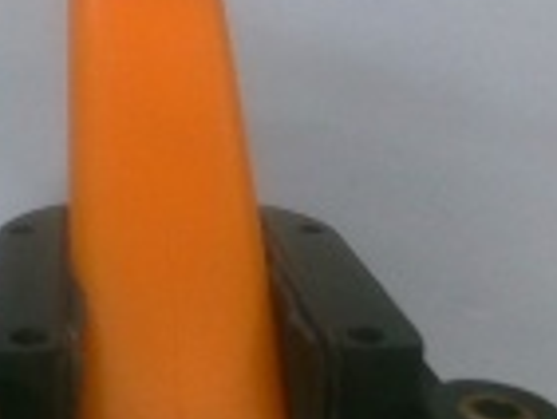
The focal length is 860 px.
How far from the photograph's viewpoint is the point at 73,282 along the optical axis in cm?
8.9

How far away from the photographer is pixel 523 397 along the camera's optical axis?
0.077 m

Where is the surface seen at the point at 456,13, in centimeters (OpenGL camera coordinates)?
(4.0, 4.6, -21.6)

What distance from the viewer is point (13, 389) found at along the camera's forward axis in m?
0.072

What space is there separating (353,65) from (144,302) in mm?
129

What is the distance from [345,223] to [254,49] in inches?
1.91

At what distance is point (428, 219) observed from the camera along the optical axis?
0.185 m

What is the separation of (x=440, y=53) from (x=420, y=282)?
60mm

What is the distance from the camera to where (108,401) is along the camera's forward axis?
8.1 cm

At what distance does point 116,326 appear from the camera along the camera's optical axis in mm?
84

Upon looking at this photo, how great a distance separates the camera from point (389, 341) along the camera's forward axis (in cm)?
7.8

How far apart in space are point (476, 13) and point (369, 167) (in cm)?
5.3

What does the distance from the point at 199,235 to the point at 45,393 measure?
0.023 m

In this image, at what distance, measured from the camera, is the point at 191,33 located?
9.1cm

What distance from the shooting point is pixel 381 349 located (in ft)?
0.252

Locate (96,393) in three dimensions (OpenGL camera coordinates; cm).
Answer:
(-1.7, -1.8, -8.1)

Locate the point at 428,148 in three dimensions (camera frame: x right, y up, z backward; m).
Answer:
(0.030, 0.013, -0.194)
